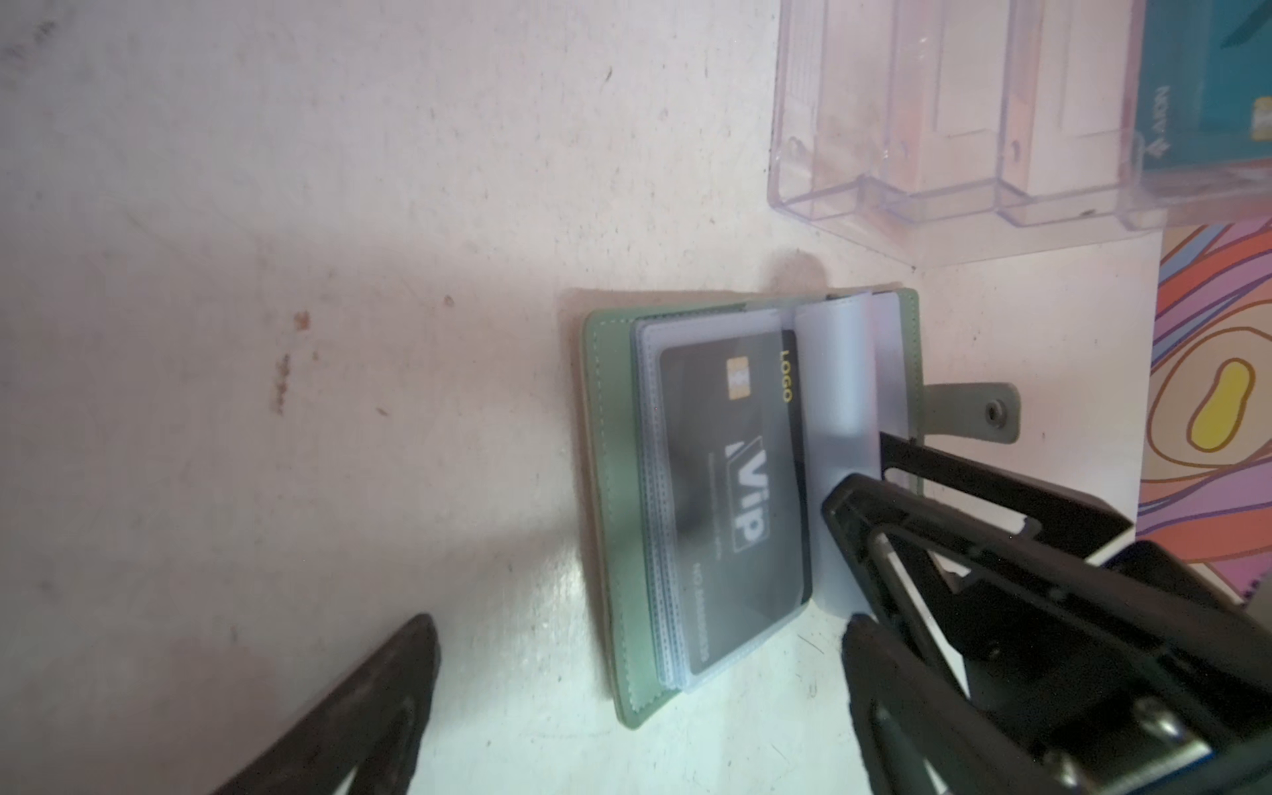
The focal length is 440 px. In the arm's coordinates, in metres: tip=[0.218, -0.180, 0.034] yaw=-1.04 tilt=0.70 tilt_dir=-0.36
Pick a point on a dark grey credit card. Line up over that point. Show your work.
Dark grey credit card: pixel (731, 385)
Going straight down, the gripper lands at: (577, 592)
Gap right in the image ≈ 0.048 m
Gap up in the image ≈ 0.051 m
Image right, in the arm's axes = (cos(yaw), sin(yaw)) = (cos(-1.04), sin(-1.04)) = (0.506, -0.862)
Image up, in the arm's axes = (-sin(yaw), cos(yaw)) = (0.862, 0.506)
Move = gap right × image right + gap up × image up = 0.048 × (0.506, -0.862) + 0.051 × (0.862, 0.506) = (0.068, -0.016) m
New position = tip + move = (0.218, -0.180) + (0.068, -0.016) = (0.286, -0.196) m
Distance to move = √(0.068² + (-0.016)²) = 0.070 m
Lined up to begin with (within 0.02 m)? 0.070 ≥ 0.02, so no
